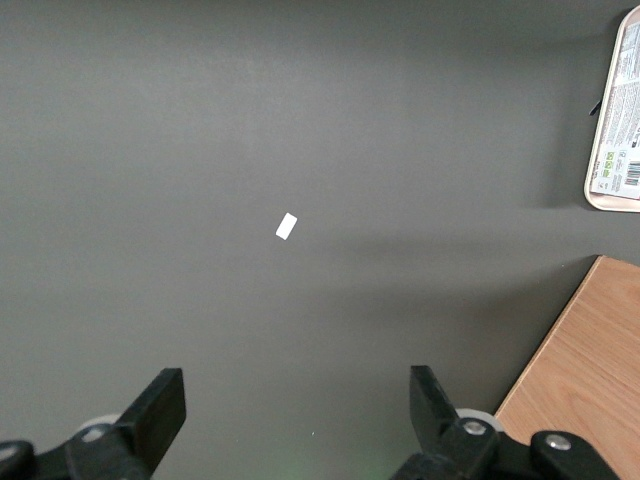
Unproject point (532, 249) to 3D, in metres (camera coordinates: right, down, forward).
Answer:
(0.310, 0.006, 0.571)

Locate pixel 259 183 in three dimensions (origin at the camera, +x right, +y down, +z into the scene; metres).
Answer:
(-0.089, -0.087, 0.546)

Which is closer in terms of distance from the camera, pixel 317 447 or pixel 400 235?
pixel 400 235

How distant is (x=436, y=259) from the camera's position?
57.7 cm

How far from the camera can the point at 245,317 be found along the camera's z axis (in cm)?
60.0

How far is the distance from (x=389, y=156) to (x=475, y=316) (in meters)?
0.285

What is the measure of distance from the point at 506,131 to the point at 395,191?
0.168 meters

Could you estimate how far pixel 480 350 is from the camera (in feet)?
2.046

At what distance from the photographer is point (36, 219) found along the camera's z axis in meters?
0.553

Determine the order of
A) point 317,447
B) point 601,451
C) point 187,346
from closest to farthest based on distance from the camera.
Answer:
point 601,451
point 187,346
point 317,447

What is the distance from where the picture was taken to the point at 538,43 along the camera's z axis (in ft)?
1.621

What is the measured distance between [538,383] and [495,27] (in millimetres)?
505

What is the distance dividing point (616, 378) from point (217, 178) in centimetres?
56.6

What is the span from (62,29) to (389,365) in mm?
654

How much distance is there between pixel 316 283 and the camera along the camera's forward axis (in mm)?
585

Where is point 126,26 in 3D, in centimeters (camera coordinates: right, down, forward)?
(-24.8, -27.7, 48.8)

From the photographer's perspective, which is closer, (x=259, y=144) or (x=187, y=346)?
(x=259, y=144)

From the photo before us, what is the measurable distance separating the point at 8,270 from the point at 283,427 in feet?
1.598

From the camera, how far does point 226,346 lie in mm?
613

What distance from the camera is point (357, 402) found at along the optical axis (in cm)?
64.8

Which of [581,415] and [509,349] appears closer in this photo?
[581,415]

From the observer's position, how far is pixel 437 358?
0.630 metres

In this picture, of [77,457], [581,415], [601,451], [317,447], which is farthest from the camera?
[317,447]
